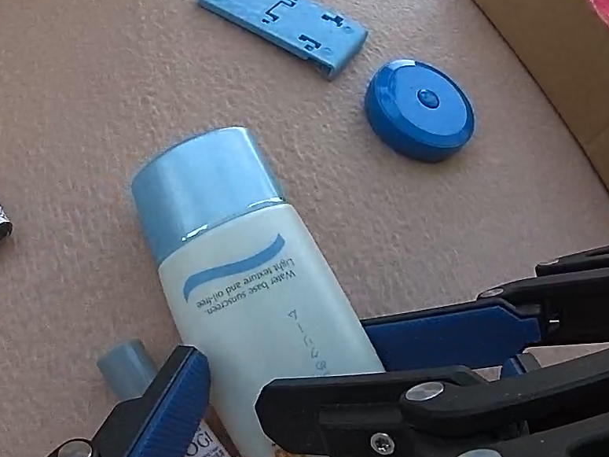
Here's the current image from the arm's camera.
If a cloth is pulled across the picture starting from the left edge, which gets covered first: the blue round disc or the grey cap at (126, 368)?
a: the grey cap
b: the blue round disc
a
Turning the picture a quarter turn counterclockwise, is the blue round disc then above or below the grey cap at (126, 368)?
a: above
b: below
a
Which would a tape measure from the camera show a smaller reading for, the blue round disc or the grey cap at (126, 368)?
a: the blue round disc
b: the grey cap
b
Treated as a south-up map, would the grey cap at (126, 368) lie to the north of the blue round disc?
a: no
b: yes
b
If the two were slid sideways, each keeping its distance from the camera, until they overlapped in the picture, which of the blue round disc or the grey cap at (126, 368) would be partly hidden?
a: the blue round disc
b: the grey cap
a
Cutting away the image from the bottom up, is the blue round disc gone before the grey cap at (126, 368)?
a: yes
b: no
b
